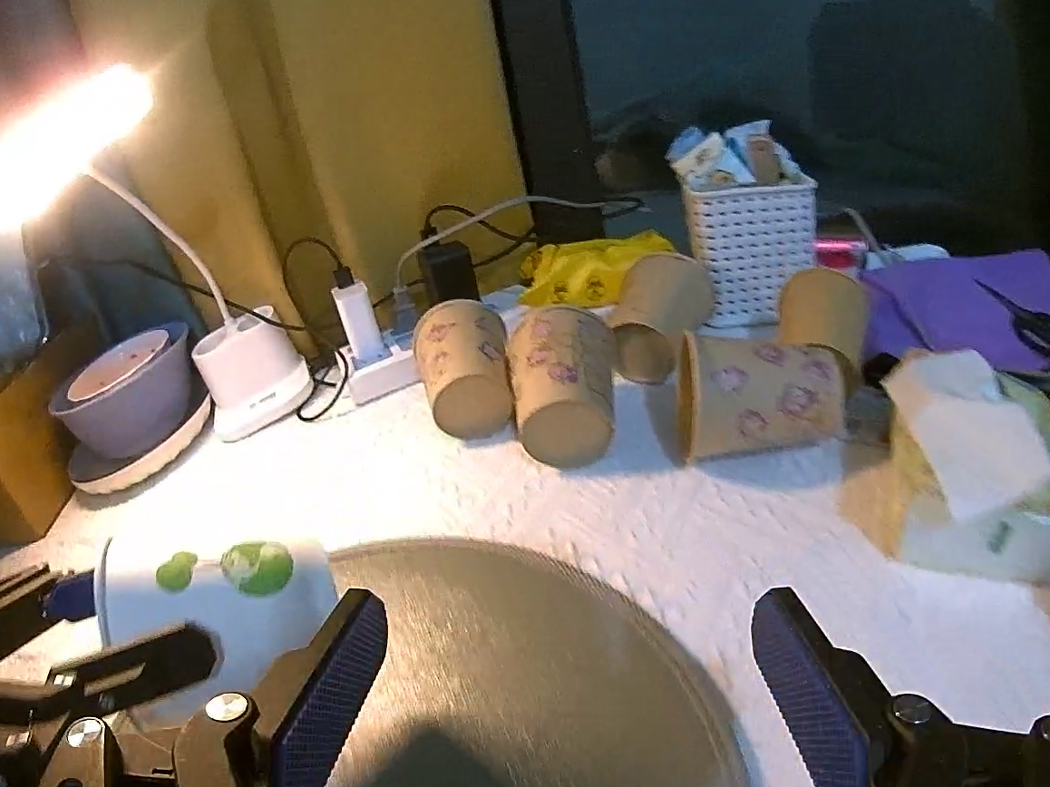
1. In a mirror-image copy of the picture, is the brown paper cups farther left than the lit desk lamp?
yes
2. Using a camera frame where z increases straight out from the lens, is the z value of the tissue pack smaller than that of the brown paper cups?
yes
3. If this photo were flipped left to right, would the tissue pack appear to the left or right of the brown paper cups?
left
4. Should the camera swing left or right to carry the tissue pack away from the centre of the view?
left
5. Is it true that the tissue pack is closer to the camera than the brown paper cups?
yes
